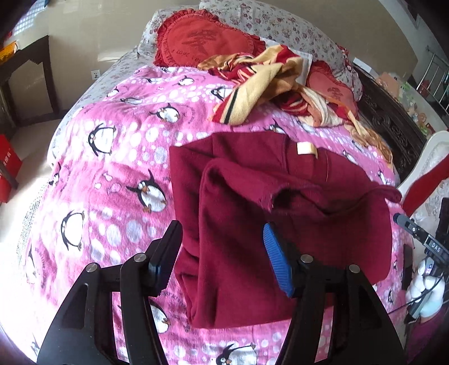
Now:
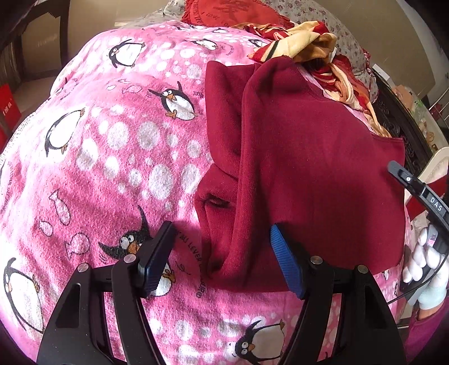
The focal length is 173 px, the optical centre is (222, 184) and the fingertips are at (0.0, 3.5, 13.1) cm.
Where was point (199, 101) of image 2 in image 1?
[168, 185]
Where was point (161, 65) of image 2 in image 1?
[132, 154]
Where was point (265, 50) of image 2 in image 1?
[224, 106]
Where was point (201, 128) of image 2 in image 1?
[171, 215]
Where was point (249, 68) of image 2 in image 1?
[208, 141]
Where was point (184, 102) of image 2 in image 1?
[156, 192]
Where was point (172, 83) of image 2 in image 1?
[144, 171]
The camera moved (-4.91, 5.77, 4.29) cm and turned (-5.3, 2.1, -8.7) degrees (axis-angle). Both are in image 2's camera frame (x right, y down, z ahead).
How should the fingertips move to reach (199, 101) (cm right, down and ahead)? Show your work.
In image 1: (168, 185)
Lens distortion: too large to triangulate
Depth by eye ≈ 16.2 cm
Right of the camera ≈ -2.4 cm
Down from the camera ≈ -8.5 cm
From the fingertips = (right, down, depth) - fingertips = (-2.4, -8.5, 16.2) - (0.0, 3.5, 13.1) = (-2.4, -12.0, 3.1) cm
Between the fingers? no
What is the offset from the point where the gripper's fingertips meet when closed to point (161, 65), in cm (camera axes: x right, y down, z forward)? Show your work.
In image 1: (132, 154)
Lens distortion: too large to triangulate
Depth by eye ≈ 15.5 cm
Right of the camera ≈ -6.9 cm
Down from the camera ≈ -13.5 cm
From the fingertips = (right, down, depth) - fingertips = (-6.9, -13.5, 15.5) - (0.0, 3.5, 13.1) = (-6.9, -17.0, 2.4) cm
Between the fingers? no
